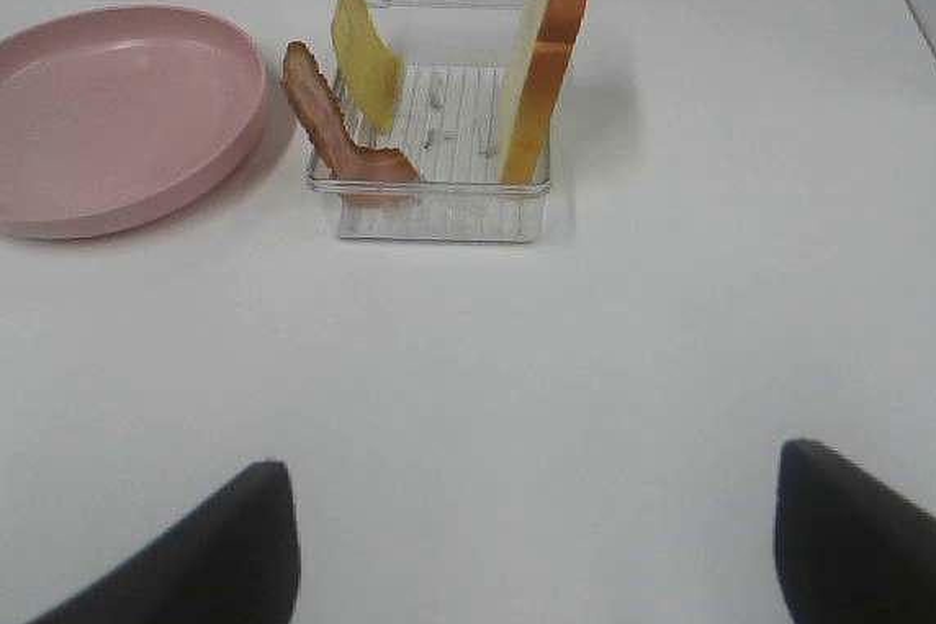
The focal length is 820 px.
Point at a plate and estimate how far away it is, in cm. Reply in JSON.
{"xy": [133, 110], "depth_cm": 54.1}
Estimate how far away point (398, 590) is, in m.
0.346
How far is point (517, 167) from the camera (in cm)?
47.4
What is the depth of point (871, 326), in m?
0.436
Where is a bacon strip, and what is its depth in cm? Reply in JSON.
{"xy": [354, 161], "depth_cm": 45.6}
